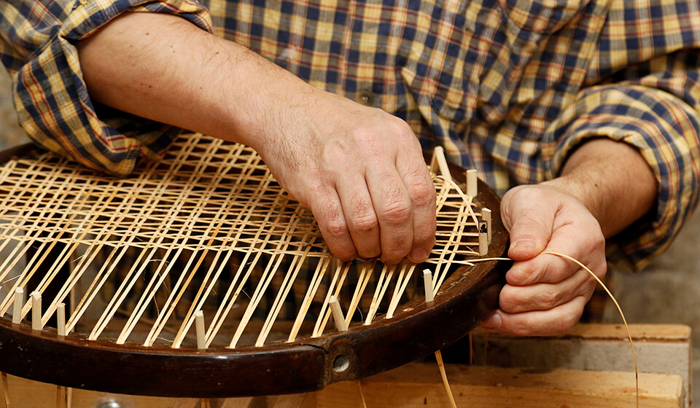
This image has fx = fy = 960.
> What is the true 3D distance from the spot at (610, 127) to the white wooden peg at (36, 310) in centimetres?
Around 63.6 cm, point to point.
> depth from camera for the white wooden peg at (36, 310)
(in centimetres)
The camera is 74.3 cm from the white wooden peg at (36, 310).
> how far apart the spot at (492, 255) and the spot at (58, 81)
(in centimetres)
About 45.5 cm.
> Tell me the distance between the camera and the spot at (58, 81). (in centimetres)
About 94.0 cm.
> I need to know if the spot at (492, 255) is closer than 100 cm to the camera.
Yep.
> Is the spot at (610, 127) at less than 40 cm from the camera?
Nope.
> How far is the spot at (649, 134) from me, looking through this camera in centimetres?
Roughly 104.1 cm from the viewpoint.
